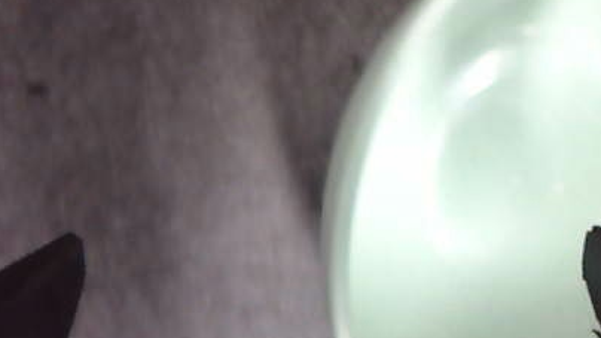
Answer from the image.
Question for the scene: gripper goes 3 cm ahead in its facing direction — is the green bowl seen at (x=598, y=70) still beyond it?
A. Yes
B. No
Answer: A.
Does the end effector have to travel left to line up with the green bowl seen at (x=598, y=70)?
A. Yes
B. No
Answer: B.
